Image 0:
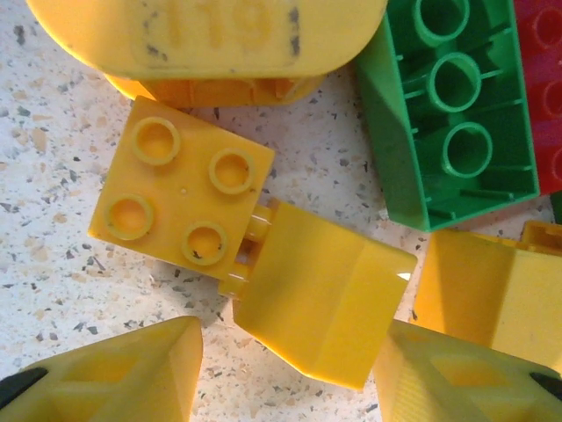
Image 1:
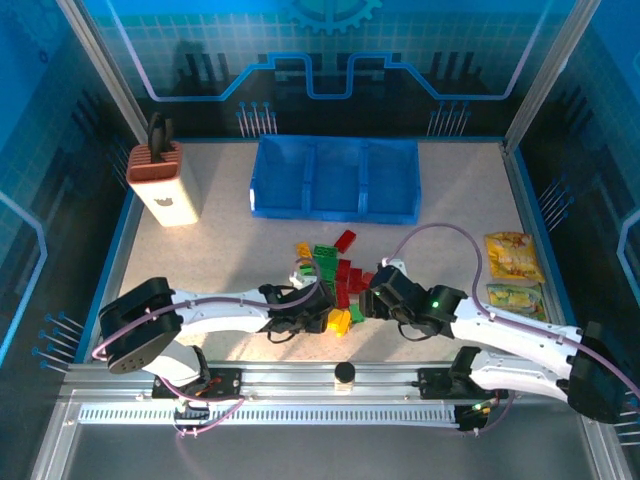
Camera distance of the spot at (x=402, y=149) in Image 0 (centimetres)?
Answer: 7.9
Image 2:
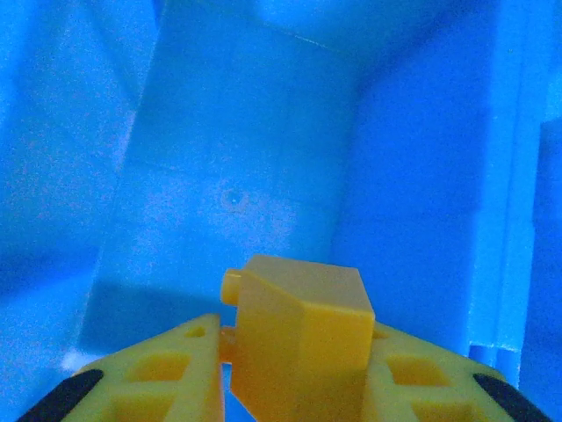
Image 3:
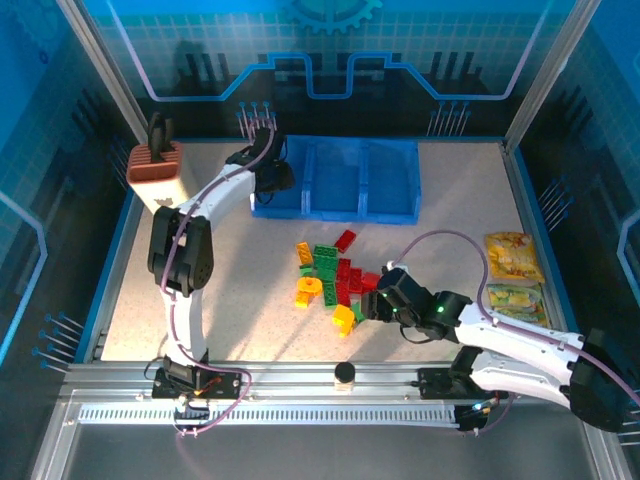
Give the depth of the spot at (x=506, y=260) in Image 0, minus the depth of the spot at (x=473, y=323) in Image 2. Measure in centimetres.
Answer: -2.3
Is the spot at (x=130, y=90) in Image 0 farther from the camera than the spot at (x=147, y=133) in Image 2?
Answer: no
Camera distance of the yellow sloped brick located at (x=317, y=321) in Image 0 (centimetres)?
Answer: 7.1
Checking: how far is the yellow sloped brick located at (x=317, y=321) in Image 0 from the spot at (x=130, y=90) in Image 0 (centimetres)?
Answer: 6.7
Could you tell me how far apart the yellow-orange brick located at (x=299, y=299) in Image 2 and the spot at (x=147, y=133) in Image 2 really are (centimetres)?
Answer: 14.8
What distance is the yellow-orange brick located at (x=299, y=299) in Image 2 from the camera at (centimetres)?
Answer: 7.2
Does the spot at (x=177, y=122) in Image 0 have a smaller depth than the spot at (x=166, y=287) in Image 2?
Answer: yes
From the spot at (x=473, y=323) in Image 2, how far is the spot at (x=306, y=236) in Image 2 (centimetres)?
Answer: 10.9
